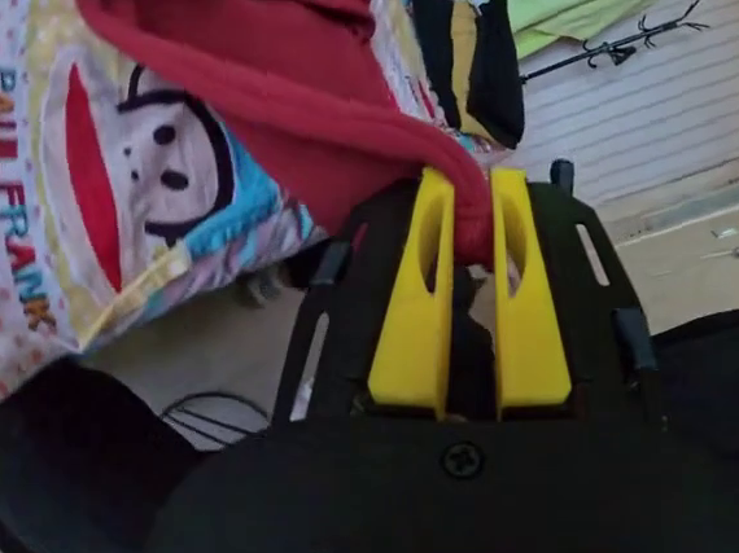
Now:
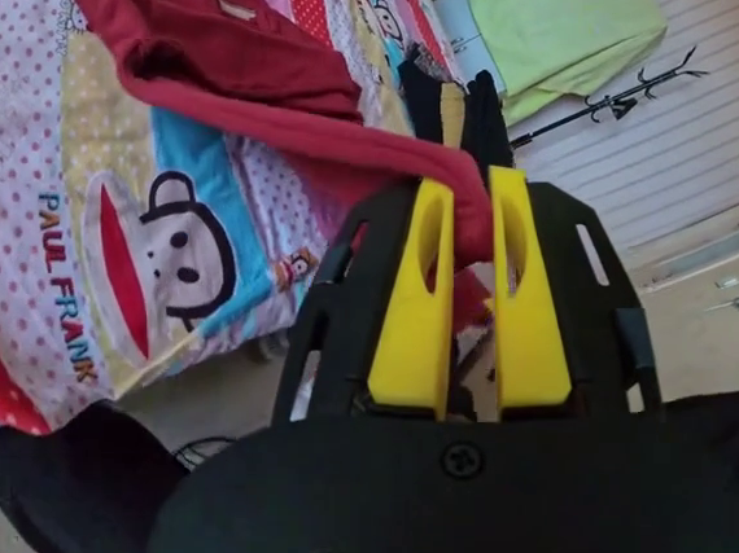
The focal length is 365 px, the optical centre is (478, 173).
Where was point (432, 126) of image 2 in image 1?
[442, 51]
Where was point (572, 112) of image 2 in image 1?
[569, 56]
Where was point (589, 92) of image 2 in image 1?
[587, 37]
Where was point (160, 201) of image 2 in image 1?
[143, 88]
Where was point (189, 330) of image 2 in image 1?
[171, 246]
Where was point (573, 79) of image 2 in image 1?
[572, 22]
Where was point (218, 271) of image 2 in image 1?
[212, 175]
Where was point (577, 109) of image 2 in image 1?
[574, 53]
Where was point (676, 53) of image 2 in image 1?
[678, 5]
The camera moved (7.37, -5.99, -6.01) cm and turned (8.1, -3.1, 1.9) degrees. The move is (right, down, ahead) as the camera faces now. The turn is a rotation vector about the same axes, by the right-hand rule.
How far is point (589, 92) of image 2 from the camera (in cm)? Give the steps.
In image 1: (587, 37)
Lens distortion: too large to triangulate
Depth by eye ≈ 242.6 cm
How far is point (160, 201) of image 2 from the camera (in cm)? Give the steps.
In image 1: (143, 88)
Lens distortion: too large to triangulate
Depth by eye ≈ 30.4 cm
